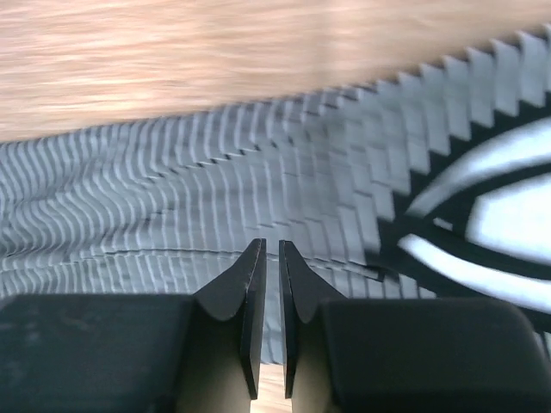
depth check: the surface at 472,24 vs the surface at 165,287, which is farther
The farther one is the surface at 165,287.

